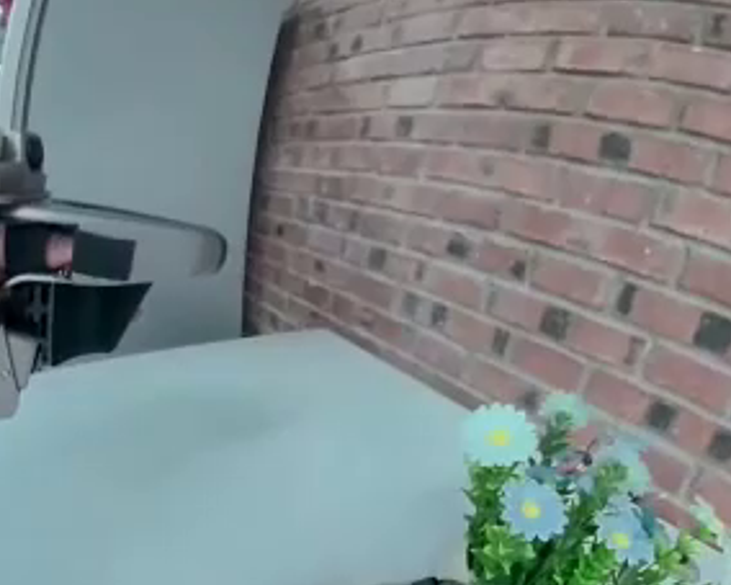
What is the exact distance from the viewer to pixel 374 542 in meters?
0.29

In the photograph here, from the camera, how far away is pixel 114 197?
0.75 metres

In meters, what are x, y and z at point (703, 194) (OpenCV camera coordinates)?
(0.358, -0.132, 0.340)

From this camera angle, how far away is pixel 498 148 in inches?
21.37

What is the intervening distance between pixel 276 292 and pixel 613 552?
95.5 centimetres

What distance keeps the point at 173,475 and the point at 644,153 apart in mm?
616

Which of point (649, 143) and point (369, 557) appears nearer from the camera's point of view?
point (369, 557)

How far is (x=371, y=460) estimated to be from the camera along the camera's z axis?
408mm

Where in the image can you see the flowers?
[580, 519]

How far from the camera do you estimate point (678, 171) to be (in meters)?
0.36

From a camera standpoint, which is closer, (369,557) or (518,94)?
(369,557)

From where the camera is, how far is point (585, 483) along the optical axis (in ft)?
0.54

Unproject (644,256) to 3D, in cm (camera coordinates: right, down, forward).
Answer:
(31.7, -5.9, 39.0)

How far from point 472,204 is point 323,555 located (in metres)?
0.50

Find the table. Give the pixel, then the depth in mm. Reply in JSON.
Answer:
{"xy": [189, 465], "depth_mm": 361}

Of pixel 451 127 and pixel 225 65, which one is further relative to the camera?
pixel 225 65

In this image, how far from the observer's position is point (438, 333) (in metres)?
0.63

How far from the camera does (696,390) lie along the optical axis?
13.12 inches

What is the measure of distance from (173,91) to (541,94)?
0.69m
